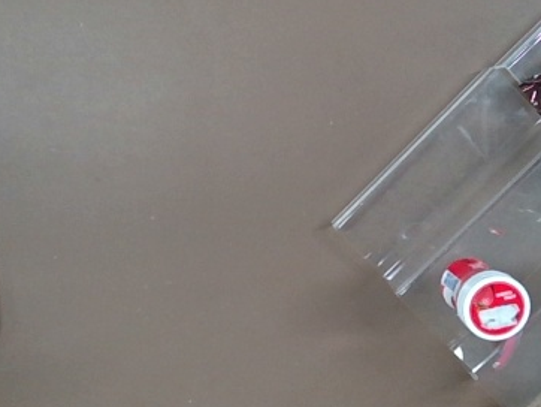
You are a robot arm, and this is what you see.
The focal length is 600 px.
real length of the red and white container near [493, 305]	7.7 centimeters
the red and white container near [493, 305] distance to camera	41.7 centimeters
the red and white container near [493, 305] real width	4.5 centimeters
